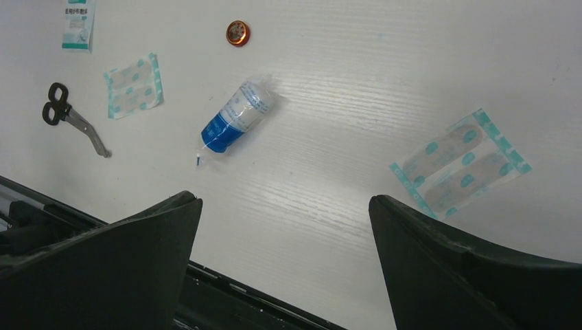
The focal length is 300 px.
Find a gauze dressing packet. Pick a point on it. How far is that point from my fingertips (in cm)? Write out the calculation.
Where the fingertips would meet: pixel (283, 200), depth: about 14.9 cm
Gauze dressing packet: pixel (469, 161), depth: about 25.0 cm
Ahead = object depth - fingertip depth = 25.0 - 14.9 = 10.1 cm
Right of the fingertips: about 15.7 cm
Down from the fingertips: about -2.0 cm
Distance = sqrt(ahead^2 + right^2 + down^2) = sqrt(10.1^2 + 15.7^2 + (-2.0)^2) = 18.8 cm
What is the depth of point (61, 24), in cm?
41.6
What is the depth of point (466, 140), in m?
0.25
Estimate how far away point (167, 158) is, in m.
0.36
